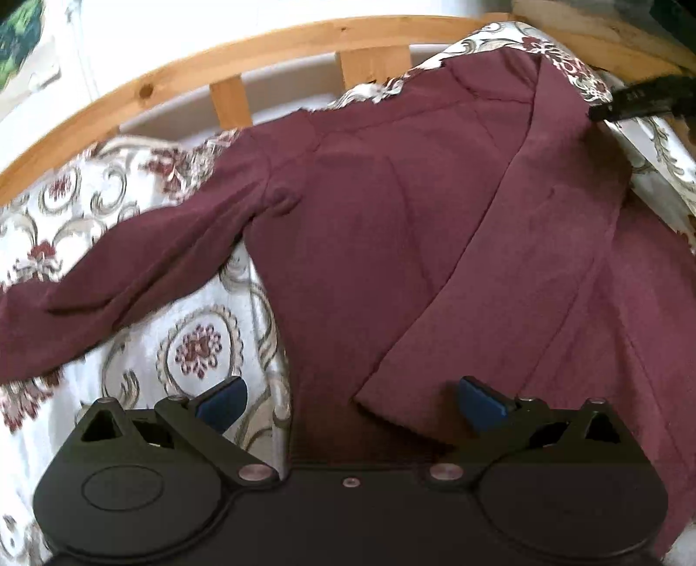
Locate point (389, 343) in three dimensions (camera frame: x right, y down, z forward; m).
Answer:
(0.022, 0.026, 0.186)

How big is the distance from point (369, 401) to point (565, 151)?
288 millimetres

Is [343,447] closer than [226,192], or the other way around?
[343,447]

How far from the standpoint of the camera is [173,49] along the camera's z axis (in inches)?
12.54

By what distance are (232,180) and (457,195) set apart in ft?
0.71

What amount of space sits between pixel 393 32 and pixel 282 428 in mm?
524

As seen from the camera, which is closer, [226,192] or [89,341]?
[89,341]

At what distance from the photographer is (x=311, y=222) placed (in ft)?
0.80

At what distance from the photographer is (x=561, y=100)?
0.819 feet

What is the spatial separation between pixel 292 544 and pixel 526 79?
0.45 meters

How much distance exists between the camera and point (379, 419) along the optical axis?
16.1 centimetres

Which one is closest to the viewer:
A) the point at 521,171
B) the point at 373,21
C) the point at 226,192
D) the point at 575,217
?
the point at 575,217

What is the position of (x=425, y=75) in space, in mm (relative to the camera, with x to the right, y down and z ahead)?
(95, -288, 339)

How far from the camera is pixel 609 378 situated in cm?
14.7

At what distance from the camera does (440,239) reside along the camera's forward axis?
0.757ft

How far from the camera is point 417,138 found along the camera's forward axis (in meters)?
0.28

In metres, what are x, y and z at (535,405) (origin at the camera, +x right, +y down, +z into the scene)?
(0.058, 0.033, 0.087)

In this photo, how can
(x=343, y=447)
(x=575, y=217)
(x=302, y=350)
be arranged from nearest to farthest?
(x=343, y=447), (x=302, y=350), (x=575, y=217)

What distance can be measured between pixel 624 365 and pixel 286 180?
0.30 metres

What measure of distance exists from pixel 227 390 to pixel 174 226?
191 mm

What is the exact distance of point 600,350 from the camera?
158mm

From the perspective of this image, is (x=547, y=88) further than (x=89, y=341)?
Yes

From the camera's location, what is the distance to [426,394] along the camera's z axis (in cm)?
16.0
